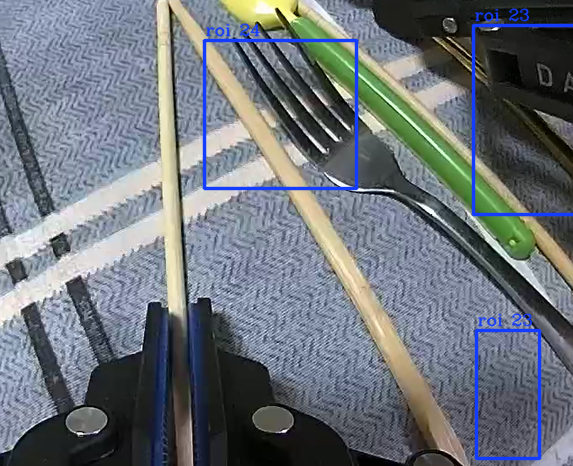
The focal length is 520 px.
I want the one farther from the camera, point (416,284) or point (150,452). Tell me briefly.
Farther: point (416,284)
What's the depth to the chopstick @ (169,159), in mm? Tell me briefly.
About 149 millimeters.
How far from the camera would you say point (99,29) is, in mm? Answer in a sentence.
It's roughly 167 millimeters from the lens.
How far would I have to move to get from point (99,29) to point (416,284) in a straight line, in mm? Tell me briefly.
Somewhere around 137 millimeters.
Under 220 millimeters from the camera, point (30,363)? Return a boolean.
True
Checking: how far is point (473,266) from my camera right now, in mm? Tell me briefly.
146 millimeters or so.
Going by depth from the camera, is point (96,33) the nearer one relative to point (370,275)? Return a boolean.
False
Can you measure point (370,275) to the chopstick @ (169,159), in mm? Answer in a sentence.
I get 67 millimeters.
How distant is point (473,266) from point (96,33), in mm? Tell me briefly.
Somewhere around 148 millimeters.
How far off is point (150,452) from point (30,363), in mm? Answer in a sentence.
It's about 64 millimeters.
